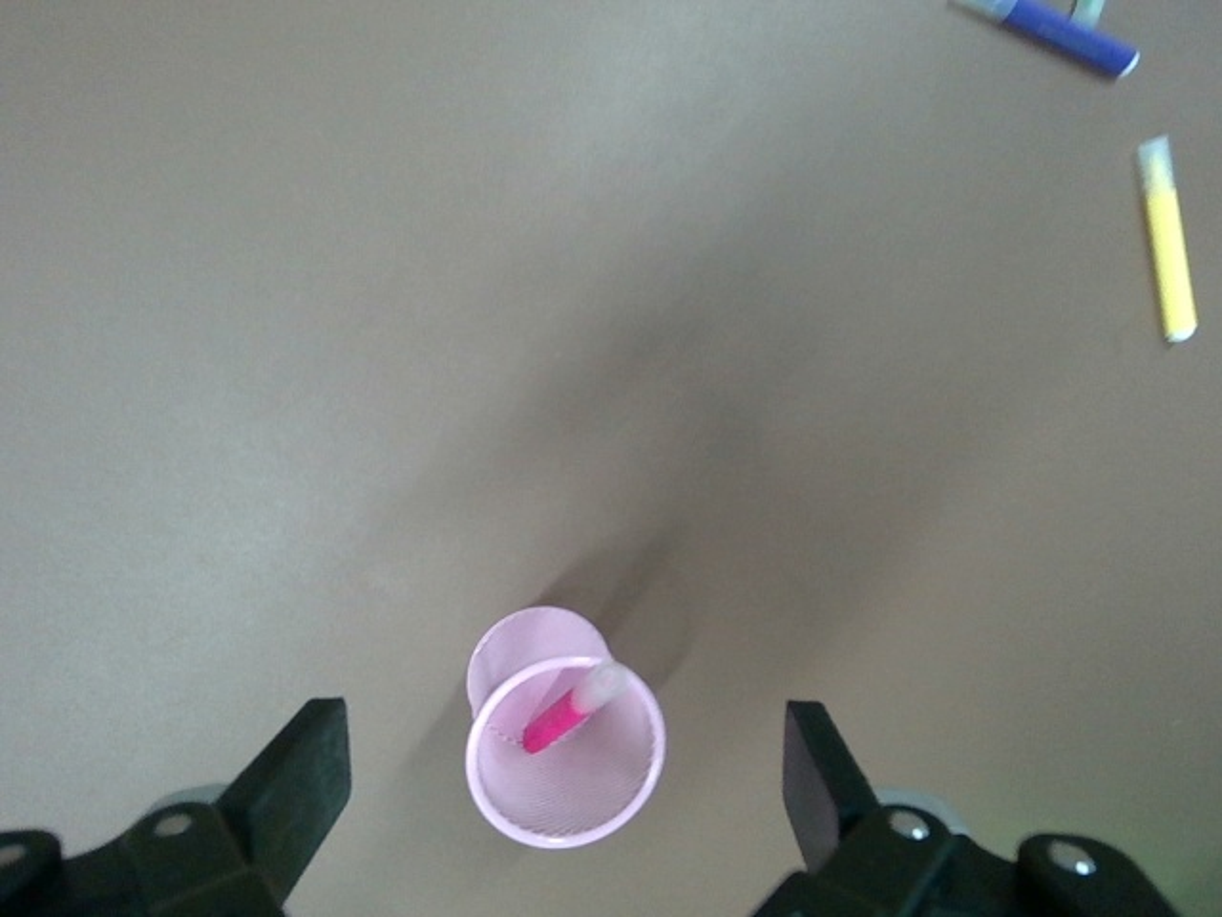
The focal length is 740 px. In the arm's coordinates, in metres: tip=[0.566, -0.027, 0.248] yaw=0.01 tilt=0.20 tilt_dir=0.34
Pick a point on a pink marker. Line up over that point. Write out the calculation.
Pink marker: at (568, 709)
Going straight down, the gripper lands at: (513, 569)
Error right in the image ≈ 0.020 m
Error up in the image ≈ -0.057 m
Image right, in the arm's axes = (cos(yaw), sin(yaw)) = (cos(0.01), sin(0.01)) = (1.000, 0.010)
Image up, in the arm's axes = (-sin(yaw), cos(yaw)) = (-0.010, 1.000)
Move = error right × image right + error up × image up = 0.020 × (1.000, 0.010) + (-0.057) × (-0.010, 1.000) = (0.021, -0.057) m
New position = tip + move = (0.566, -0.027) + (0.021, -0.057) = (0.587, -0.084) m
Distance to move = √(0.021² + (-0.057)²) = 0.061 m
Lined up before the move (within 0.02 m)? 0.061 ≥ 0.02, so no
